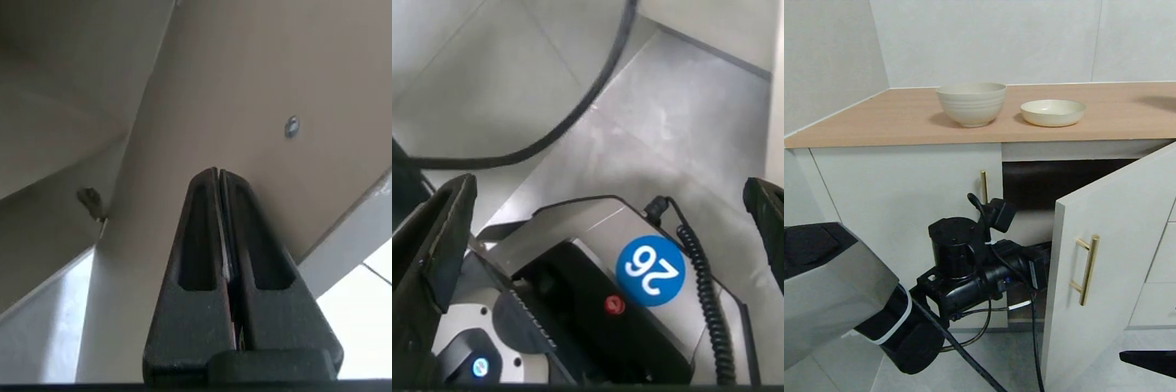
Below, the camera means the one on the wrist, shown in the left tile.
The spot at pixel [25, 38] or the spot at pixel [38, 195]: which one is farther away from the camera? -> the spot at pixel [38, 195]
Is the gap between the camera and the spot at pixel [38, 80] smaller than 0.91 m? (Y/N) -> Y
Would you say the spot at pixel [85, 225] lies more than 1.6 m from where the camera is? (Y/N) -> N
what depth is the spot at pixel [102, 47] at
Roughly is fine. -> 0.46 m
Check whether the distance from the camera to the spot at pixel [15, 113] is below 1 m. (Y/N) -> Y
